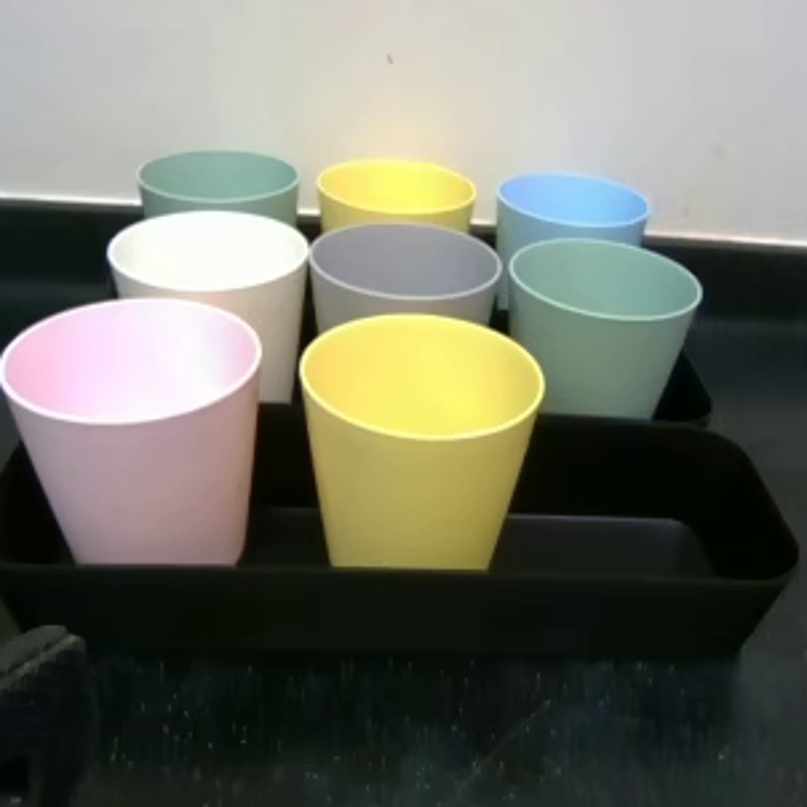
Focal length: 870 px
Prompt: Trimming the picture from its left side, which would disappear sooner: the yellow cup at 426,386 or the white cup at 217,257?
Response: the white cup

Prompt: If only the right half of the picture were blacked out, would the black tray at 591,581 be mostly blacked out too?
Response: yes

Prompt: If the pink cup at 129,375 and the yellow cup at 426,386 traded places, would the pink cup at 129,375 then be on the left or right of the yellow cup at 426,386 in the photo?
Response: right

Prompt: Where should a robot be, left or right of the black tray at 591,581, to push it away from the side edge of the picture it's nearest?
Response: right

